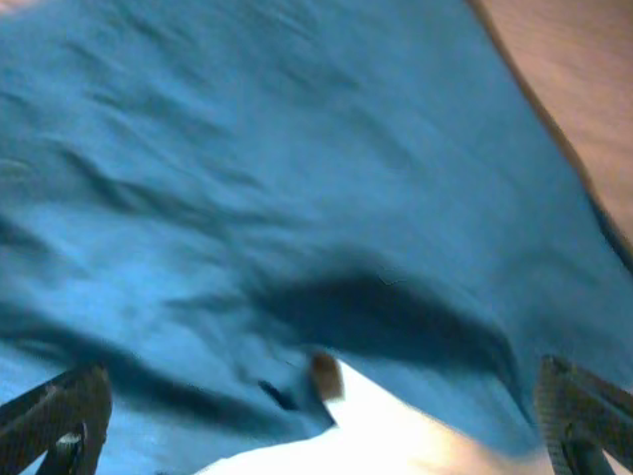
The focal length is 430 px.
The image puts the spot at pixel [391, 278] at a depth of 0.332 m.
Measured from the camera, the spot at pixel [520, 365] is 0.334 m away.
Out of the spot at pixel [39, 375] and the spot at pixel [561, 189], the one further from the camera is the spot at pixel [39, 375].
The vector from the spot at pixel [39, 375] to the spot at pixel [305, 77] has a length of 0.349 m.
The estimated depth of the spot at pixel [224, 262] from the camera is 0.340 m.
